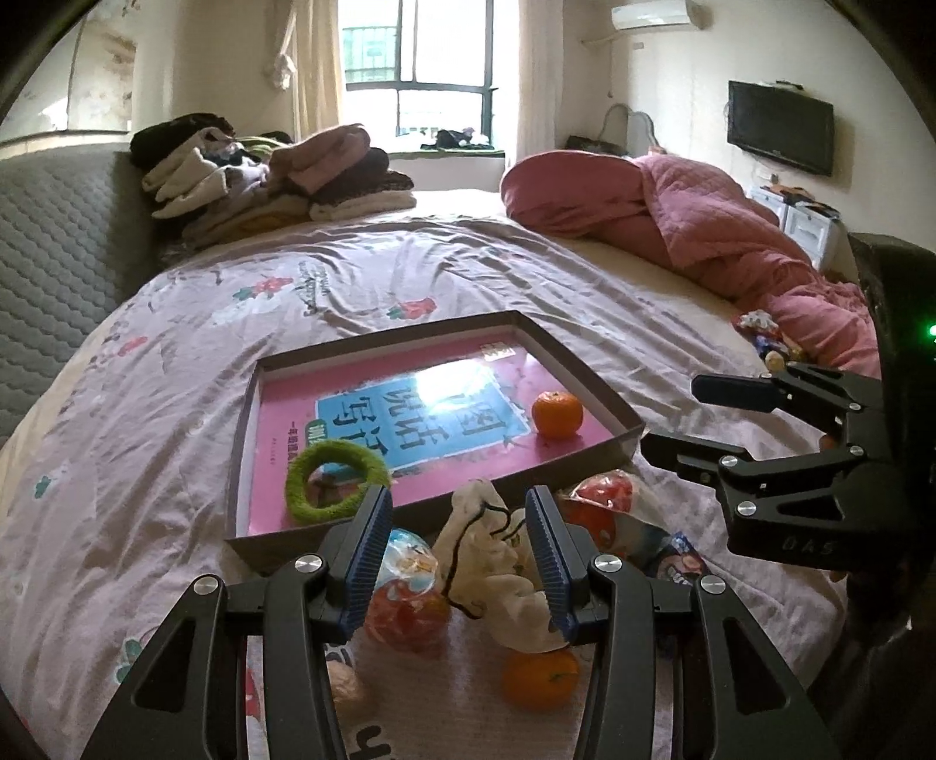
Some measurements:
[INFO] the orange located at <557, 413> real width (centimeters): 4.2
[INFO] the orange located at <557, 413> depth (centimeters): 26.6
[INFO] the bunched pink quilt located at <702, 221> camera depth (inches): 21.8
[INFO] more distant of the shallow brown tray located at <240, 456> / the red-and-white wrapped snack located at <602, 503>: shallow brown tray
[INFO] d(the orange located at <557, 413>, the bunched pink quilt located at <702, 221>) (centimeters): 63.4
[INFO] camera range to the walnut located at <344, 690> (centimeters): 12.0
